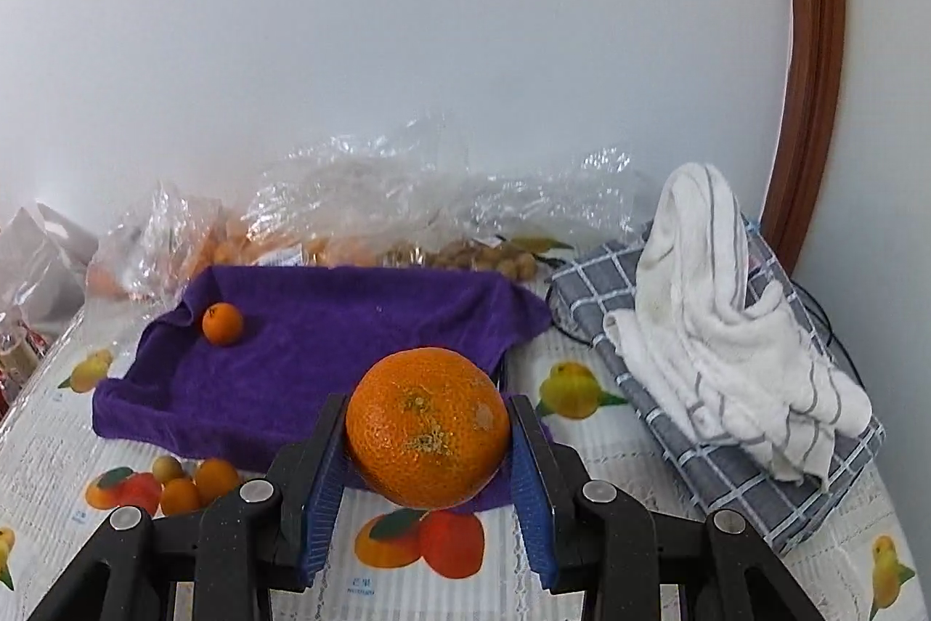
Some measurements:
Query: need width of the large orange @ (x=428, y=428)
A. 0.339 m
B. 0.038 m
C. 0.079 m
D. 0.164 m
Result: B. 0.038 m
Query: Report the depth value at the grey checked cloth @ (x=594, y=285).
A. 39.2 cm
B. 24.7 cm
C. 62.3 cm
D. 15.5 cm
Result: A. 39.2 cm
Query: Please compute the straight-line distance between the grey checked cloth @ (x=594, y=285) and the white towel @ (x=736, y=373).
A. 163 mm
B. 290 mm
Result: A. 163 mm
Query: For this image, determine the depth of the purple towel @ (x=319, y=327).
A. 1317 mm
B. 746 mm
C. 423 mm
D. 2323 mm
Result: C. 423 mm
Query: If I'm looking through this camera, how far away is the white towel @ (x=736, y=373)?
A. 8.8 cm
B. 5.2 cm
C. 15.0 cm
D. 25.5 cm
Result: D. 25.5 cm
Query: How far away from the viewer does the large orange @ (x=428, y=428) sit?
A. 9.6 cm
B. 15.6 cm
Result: A. 9.6 cm
